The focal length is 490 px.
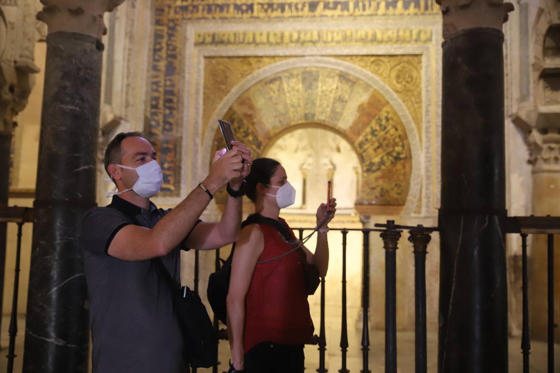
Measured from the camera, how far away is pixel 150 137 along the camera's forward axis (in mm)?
7671

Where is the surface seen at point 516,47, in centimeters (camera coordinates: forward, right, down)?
(688, 330, -195)

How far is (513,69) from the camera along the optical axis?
6.86 metres

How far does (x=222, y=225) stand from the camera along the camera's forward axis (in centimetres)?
185

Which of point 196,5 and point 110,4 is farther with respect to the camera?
point 196,5

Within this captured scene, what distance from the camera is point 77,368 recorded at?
3.06 m

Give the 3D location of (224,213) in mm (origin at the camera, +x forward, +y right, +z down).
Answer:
(1856, -211, 104)

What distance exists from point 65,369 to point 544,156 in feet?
20.8

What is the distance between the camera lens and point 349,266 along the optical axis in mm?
9730

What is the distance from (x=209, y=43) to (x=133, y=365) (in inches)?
273

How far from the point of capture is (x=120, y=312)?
1570 mm

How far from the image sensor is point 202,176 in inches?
300

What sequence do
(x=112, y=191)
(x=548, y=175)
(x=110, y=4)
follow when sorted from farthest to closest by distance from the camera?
1. (x=548, y=175)
2. (x=110, y=4)
3. (x=112, y=191)

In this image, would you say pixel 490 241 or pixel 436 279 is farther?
pixel 436 279

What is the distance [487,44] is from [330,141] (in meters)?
7.28

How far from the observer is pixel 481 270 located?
9.57 feet

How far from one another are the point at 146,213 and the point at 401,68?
6527 millimetres

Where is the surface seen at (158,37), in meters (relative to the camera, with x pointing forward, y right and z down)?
(7.84, -1.97, -2.40)

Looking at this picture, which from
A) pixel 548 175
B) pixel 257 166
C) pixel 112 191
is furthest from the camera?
pixel 548 175

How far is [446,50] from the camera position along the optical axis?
126 inches

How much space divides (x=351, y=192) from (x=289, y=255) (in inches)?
332

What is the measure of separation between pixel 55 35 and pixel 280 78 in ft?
15.7
